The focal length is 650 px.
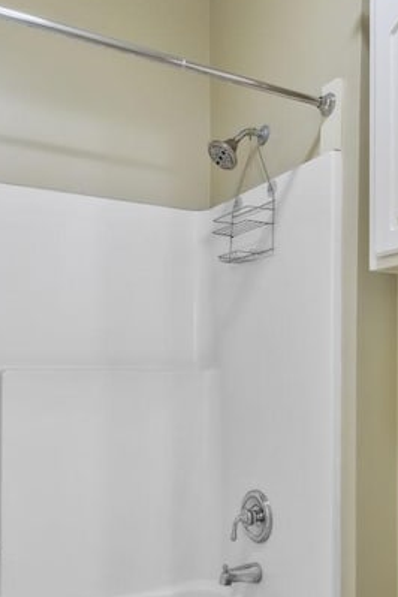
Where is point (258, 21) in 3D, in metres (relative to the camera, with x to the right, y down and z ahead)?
(0.20, -0.94, 2.36)

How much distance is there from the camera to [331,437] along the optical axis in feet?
5.84

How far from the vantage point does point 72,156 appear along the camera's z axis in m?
2.38

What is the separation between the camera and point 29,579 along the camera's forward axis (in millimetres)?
2043

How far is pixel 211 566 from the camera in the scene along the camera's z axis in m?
2.31

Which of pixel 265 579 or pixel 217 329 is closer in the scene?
pixel 265 579

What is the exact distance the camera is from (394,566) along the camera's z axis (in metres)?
1.79

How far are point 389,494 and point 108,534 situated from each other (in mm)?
979

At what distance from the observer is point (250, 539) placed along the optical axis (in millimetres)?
2061

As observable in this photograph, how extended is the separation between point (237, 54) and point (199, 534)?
1768 millimetres

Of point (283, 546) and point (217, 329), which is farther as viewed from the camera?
point (217, 329)

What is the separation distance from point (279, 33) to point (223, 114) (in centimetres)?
43

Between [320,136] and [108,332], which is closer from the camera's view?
[320,136]

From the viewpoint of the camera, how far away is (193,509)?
2346 mm

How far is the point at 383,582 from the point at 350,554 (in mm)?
150

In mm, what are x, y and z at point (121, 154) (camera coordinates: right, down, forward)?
(-284, -517, 2479)

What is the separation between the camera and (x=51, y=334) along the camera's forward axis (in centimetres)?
223

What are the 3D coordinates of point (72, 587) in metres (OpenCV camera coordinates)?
(-0.42, 0.98, 2.11)

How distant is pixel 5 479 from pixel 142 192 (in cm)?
115

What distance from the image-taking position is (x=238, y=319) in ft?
7.46

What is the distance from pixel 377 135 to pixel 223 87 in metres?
1.11
